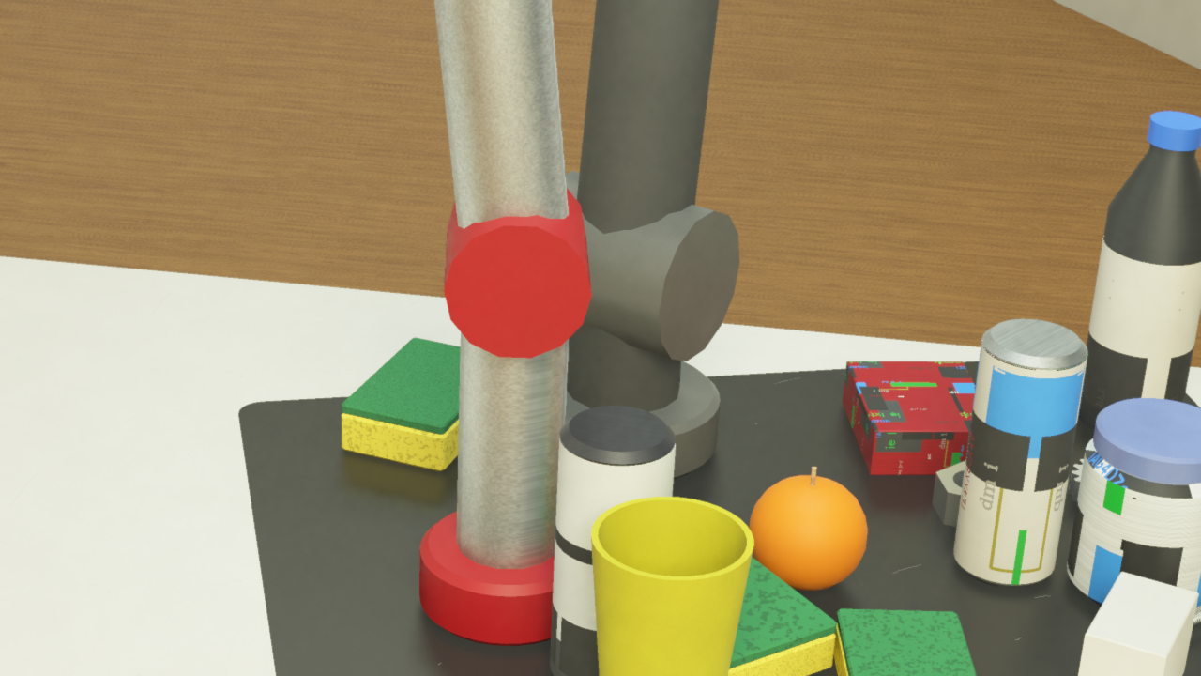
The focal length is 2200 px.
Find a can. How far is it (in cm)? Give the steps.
Pixel: (1019, 452)
Endpoints: (1000, 587), (1038, 320)
Size in pixels = √((1038 - 1000)² + (587 - 320)²) = 270 px
Actual size ≈ 14.0 cm
Distance from the camera = focal length · actual size / size in pixels = 2200 · 14.0 / 270 = 114.1 cm
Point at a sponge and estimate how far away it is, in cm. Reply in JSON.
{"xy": [408, 407], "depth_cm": 123.7}
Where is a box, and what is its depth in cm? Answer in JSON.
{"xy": [909, 414], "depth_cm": 125.9}
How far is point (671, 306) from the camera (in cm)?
118.3
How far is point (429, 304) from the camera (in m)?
1.44
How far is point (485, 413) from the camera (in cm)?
104.4
